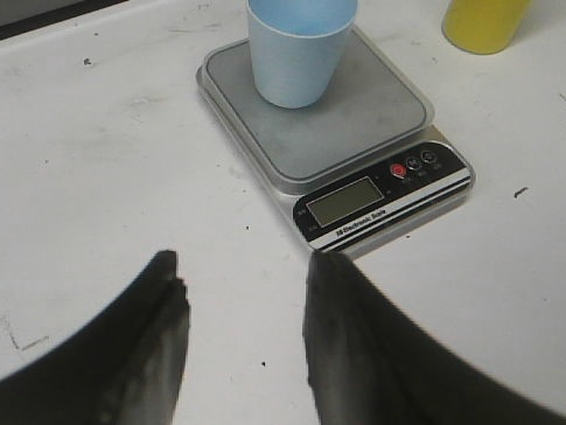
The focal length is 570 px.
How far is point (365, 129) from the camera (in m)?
0.429
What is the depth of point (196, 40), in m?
0.530
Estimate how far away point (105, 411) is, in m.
0.066
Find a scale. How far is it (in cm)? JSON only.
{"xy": [357, 168], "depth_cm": 42.3}
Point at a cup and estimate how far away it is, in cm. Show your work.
Position in the image: (302, 5)
Edges: (249, 35), (348, 35)
Size in pixels = 348 - 249 = 99 px
True size ≈ 6.6 cm
Depth = focal length · true size / size in pixels = 570 · 6.6 / 99 = 38.0 cm
